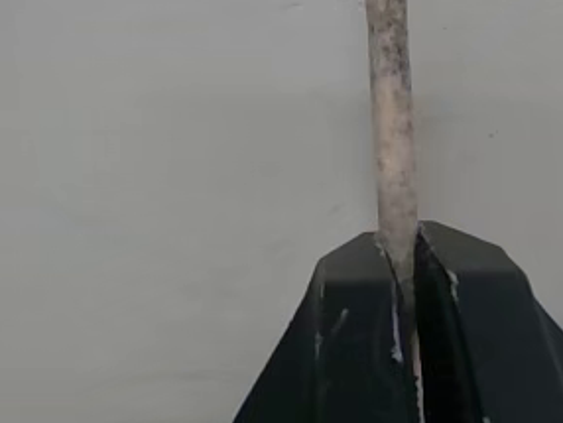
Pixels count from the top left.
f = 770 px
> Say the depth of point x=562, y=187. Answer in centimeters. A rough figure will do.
Somewhere near 12 cm.
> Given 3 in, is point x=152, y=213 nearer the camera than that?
No
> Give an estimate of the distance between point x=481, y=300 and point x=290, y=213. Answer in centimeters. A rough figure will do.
Straight line: 5 cm.
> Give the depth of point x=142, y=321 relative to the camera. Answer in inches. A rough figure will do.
5 in from the camera.
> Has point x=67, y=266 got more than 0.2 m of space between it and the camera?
No
